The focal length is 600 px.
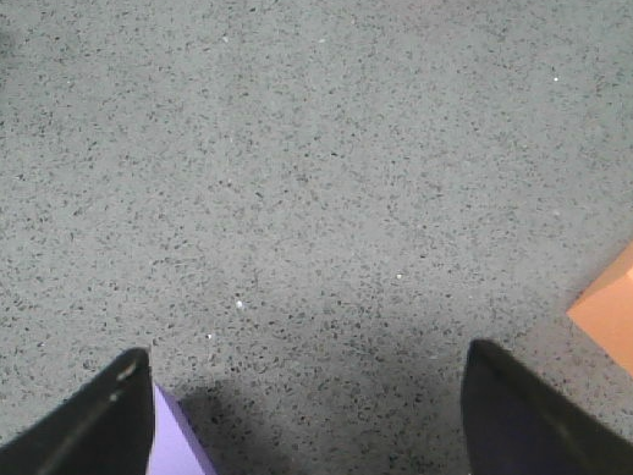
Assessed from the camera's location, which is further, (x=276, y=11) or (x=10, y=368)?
(x=276, y=11)

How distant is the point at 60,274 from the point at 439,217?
200mm

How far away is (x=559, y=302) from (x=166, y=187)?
216 mm

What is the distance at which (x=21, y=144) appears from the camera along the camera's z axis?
33.0cm

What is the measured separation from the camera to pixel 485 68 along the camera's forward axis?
1.224ft

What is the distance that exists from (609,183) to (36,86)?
33.3cm

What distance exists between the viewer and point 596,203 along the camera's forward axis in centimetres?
34.1

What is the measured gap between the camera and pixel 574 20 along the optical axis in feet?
1.292

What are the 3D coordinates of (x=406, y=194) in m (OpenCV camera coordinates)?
(0.050, -0.024, 0.335)

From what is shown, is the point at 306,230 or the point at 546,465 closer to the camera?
the point at 546,465

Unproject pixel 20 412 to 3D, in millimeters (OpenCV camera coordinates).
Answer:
(-135, 80, 277)

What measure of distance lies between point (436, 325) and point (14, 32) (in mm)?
299

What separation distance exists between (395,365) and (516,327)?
6.6 cm

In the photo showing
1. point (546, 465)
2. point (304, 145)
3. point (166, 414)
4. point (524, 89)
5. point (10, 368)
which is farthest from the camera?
point (524, 89)

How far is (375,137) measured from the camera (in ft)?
1.141

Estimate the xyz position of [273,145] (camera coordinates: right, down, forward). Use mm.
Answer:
(-25, -52, 340)

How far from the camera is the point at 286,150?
1.116 feet

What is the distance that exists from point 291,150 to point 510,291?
0.141 m

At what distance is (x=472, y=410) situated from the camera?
0.111m

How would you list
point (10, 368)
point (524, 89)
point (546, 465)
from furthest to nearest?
point (524, 89) > point (10, 368) > point (546, 465)

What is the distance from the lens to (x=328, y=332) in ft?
0.988

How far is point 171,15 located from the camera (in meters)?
0.372

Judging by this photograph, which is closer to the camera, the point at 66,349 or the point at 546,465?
the point at 546,465
